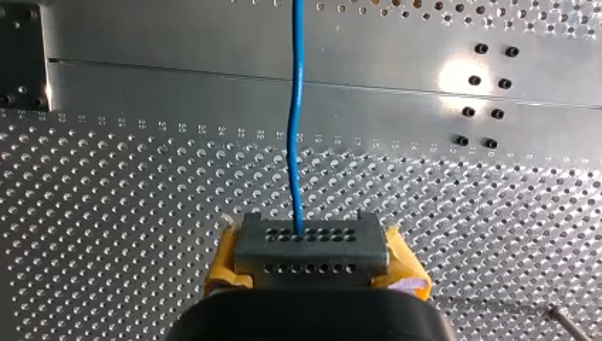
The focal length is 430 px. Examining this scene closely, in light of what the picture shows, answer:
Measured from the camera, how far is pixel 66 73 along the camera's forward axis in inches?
16.46

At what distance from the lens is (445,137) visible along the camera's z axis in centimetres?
44.0

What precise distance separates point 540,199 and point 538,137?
0.228ft

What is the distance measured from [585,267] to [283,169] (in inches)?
14.23

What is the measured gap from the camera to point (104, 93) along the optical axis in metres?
0.424

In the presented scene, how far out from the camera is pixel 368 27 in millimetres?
407

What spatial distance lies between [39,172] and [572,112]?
0.551m

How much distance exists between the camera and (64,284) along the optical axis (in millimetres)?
489

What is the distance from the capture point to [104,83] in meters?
0.422

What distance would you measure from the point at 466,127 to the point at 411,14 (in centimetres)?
12.5

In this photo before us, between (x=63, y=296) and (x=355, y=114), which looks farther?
(x=63, y=296)

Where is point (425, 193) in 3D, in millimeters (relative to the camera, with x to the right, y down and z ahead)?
(131, 12, 459)

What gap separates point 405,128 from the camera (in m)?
0.437

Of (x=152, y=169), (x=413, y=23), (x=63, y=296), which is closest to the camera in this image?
(x=413, y=23)

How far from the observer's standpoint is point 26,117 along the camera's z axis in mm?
431

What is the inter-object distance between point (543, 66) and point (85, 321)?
0.569m

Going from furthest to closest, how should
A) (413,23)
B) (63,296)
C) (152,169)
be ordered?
(63,296), (152,169), (413,23)

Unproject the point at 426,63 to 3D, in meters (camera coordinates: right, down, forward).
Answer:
(0.120, -0.116, 0.417)

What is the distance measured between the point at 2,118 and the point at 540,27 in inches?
21.08

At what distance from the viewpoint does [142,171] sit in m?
0.449

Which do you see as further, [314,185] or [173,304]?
[173,304]

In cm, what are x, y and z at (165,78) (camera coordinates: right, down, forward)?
(-13.5, -10.2, 42.1)

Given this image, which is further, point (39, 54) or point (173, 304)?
point (173, 304)
